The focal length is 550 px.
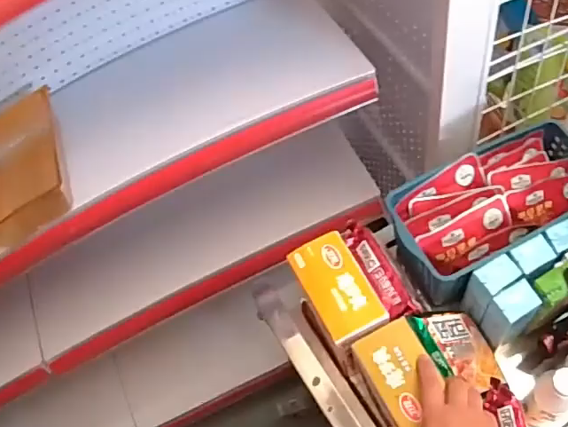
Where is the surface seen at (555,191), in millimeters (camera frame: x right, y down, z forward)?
(361, -38, 670)

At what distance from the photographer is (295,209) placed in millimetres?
1114

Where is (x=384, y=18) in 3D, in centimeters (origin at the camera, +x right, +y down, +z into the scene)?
(15.4, -32.9, 86.2)

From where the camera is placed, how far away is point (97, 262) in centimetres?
102.9

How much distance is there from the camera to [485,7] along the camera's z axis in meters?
0.56

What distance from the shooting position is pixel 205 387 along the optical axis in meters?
1.21

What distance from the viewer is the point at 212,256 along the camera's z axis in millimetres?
1131

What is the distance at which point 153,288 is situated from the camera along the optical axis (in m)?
1.09

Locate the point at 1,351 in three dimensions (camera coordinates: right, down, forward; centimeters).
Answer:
(-56.3, 23.9, 93.9)

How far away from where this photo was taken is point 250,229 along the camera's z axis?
44.01 inches

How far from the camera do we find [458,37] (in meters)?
0.58

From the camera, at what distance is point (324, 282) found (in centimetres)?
59.4
